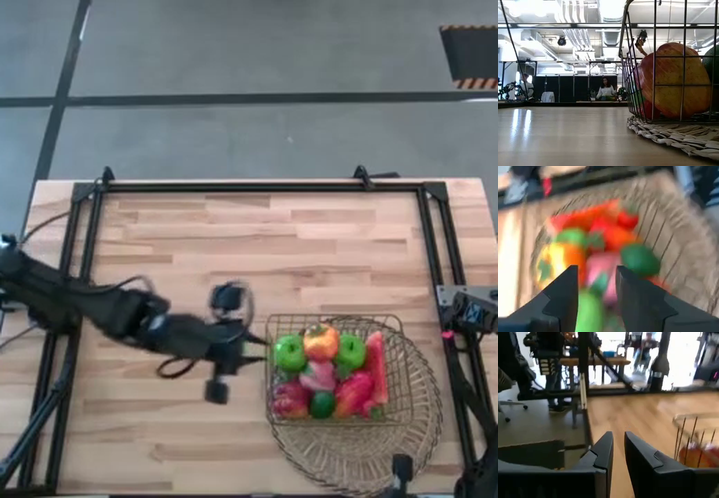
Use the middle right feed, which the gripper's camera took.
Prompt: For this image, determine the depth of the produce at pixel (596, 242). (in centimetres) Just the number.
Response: 34.6

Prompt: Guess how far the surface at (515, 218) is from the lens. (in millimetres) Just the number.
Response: 517

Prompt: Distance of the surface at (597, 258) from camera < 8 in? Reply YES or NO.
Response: NO.

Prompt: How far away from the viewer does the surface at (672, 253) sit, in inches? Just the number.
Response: 16.3

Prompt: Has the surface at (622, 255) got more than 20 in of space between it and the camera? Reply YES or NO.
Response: NO.

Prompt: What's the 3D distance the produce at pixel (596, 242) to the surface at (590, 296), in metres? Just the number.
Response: 0.090

